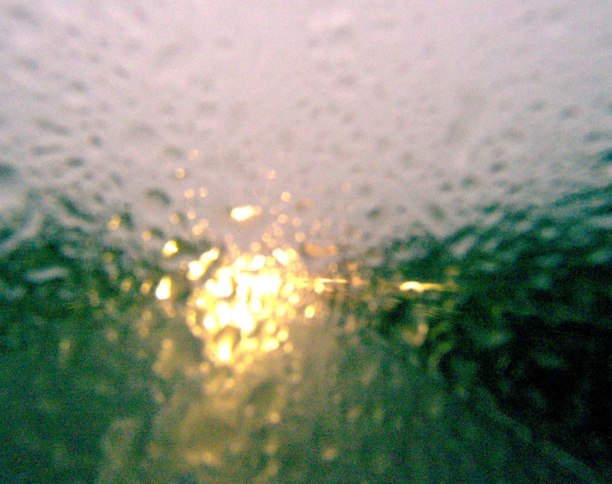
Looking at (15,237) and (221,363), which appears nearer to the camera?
(221,363)

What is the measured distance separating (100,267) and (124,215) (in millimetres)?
4532

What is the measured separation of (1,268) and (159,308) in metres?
9.33

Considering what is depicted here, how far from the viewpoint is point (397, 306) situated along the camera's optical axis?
1215 cm

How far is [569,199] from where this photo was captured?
99.7ft

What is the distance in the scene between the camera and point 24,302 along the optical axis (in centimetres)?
2382

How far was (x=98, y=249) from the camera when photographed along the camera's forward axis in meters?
30.8

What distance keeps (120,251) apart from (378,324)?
27.7m

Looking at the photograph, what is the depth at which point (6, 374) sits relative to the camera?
25.0 feet

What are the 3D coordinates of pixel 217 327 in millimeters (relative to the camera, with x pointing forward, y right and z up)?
(13904, -3055, -2903)

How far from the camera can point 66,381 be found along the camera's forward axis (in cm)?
690

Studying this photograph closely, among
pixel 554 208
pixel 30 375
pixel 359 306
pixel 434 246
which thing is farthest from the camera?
pixel 434 246

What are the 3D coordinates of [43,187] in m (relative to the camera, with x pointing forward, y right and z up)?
(22.47, -14.30, 2.88)

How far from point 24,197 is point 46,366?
19.2m

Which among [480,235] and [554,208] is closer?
[554,208]

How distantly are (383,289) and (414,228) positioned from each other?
51270mm

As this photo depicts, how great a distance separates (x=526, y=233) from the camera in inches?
1475

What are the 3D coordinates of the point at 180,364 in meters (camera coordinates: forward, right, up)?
(8.11, -2.52, -2.45)

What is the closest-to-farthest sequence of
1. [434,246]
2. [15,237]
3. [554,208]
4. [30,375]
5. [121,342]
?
[30,375]
[121,342]
[15,237]
[554,208]
[434,246]

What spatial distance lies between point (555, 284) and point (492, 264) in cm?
1292

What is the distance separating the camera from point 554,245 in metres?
37.7

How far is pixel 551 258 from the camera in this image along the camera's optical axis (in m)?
36.7

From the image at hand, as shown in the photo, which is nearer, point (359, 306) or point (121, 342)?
point (121, 342)
